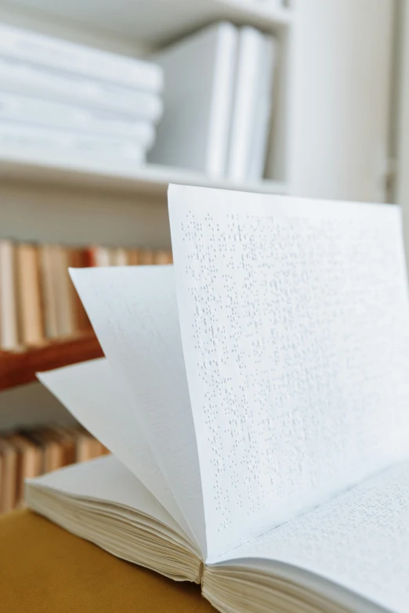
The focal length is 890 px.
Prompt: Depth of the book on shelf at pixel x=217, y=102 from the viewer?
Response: Approximately 1.52m.

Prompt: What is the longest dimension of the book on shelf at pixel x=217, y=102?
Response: 0.27m or so.

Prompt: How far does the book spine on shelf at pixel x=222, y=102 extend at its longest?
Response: It's 0.26m long.

